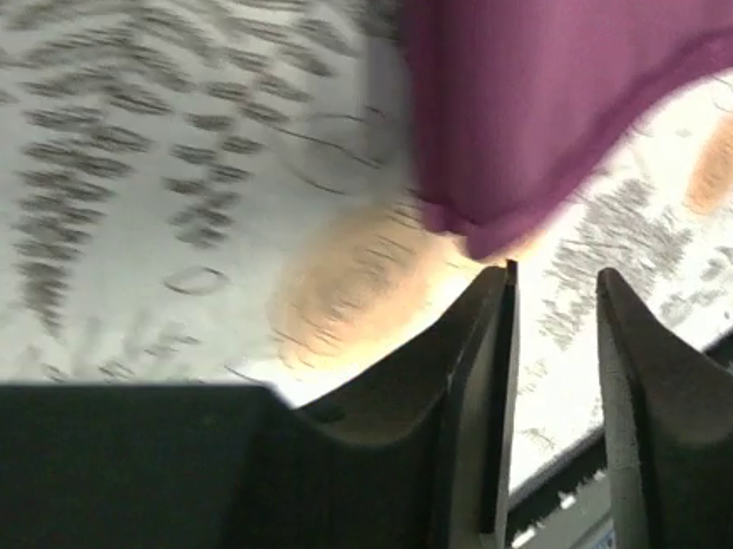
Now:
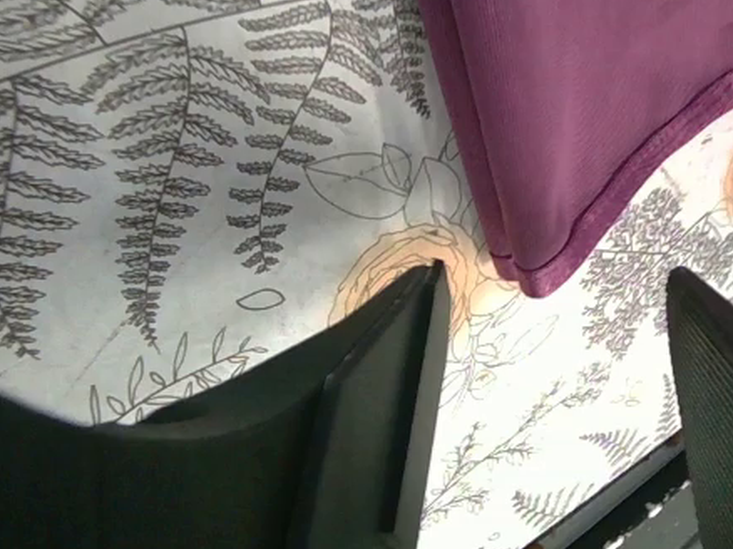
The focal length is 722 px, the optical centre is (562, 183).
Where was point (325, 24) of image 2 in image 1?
out of view
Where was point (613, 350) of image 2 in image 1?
[559, 343]
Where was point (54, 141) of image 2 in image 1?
out of view
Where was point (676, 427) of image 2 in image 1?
[599, 421]
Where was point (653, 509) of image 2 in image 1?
[565, 499]
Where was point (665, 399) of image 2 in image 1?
[596, 393]
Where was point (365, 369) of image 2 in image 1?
on the gripper
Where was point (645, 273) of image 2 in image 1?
[602, 266]
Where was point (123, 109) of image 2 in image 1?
[46, 30]
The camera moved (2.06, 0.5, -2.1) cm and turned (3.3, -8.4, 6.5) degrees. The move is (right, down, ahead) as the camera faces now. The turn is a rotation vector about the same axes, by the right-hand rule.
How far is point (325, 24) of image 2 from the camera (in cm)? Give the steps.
Same point in image 1: out of view, so can't triangulate
Depth by eye: about 13.2 cm
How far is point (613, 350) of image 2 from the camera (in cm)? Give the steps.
Same point in image 1: (559, 343)
Lens distortion: small
Corrected for the turn = (559, 343) rotated by (-3.3, 8.4, -6.5) degrees = (687, 383)
Shift in x = 687 - 613 = 74 px
Pixels from centre = 687 - 562 = 125 px
Depth = (focal length * move right - pixels from centre * move ahead) / shift = (722 * 2.06 - 125 * (-2.1)) / 74 = (1487.32 - (-262.5)) / 74 = 1749.82 / 74 = 23.6 cm
